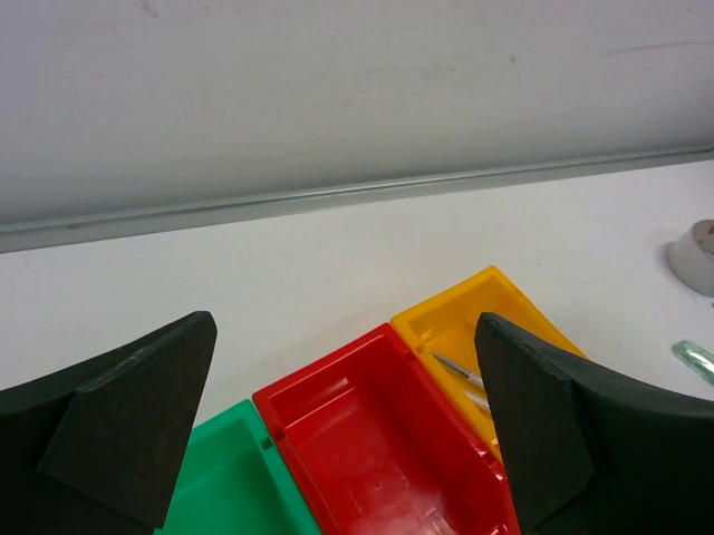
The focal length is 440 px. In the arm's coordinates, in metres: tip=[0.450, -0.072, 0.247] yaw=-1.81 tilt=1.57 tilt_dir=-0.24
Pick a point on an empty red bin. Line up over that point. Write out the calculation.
Empty red bin: pixel (385, 447)
Going straight down, the gripper lands at: (323, 491)
Error right in the image ≈ 0.049 m
Error up in the image ≈ 0.035 m
Image right, in the arm's axes = (cos(yaw), sin(yaw)) = (cos(-1.81), sin(-1.81)) = (-0.237, -0.972)
Image up, in the arm's axes = (-sin(yaw), cos(yaw)) = (0.972, -0.237)
Move = error right * image right + error up * image up = 0.049 * (-0.237, -0.972) + 0.035 * (0.972, -0.237) = (0.022, -0.056) m
Goal = tip + move = (0.450, -0.072) + (0.022, -0.056) = (0.472, -0.128) m
Length of the move = sqrt(0.022^2 + (-0.056)^2) = 0.060 m
Lined up to begin with (within 0.02 m)? 0.060 >= 0.02, so no
